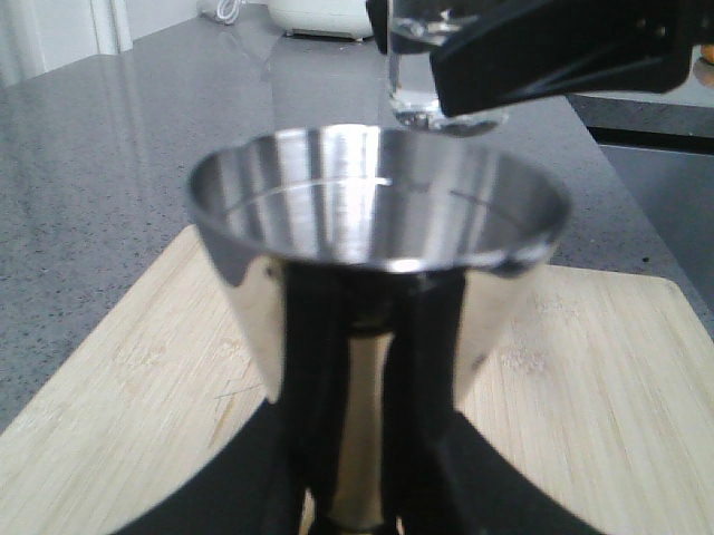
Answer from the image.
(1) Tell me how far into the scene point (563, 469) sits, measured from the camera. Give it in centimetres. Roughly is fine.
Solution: 19
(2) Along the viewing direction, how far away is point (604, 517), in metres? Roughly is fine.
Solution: 0.18
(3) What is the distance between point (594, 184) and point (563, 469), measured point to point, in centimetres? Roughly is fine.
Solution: 32
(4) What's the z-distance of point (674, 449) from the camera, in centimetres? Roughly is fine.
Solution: 20
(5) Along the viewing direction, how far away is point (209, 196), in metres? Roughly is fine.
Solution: 0.08
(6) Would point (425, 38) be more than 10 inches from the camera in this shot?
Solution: No.
